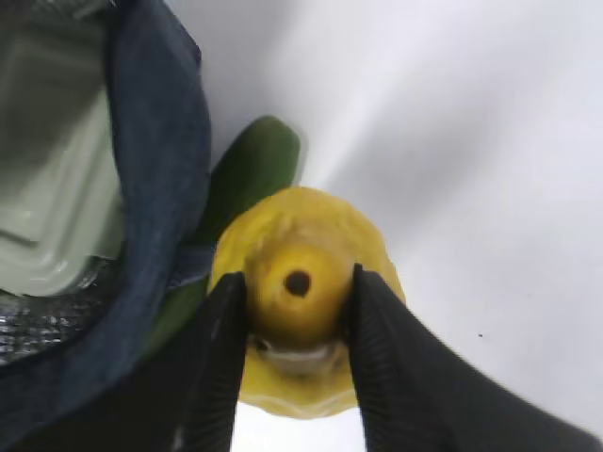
[request] What's the length of the vector from point (298, 281) to the cucumber located at (247, 174)? Answer in cm. Answer in JSON.
[reply] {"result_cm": 17.1}
[request] How far does the camera sit from point (246, 112)? Answer in cm. Answer in JSON.
[reply] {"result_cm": 31.2}
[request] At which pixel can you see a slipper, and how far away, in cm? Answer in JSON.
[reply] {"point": null, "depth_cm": null}
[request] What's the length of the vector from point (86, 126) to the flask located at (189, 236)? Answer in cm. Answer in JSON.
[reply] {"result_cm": null}
